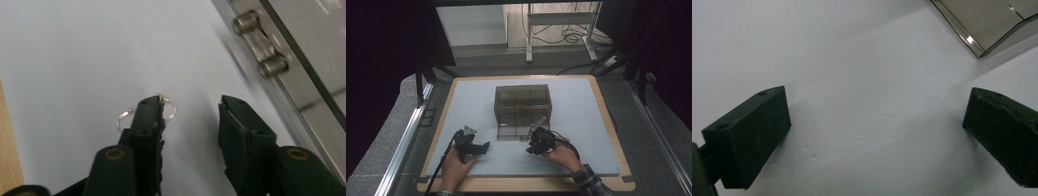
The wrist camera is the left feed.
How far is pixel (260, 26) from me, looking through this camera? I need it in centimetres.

11.3

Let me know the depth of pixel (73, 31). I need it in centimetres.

14.4

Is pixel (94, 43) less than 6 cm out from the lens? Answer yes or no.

no

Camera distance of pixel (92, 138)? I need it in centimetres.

12.6

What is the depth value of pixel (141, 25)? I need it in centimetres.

14.0

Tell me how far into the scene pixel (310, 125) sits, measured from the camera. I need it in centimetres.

11.5

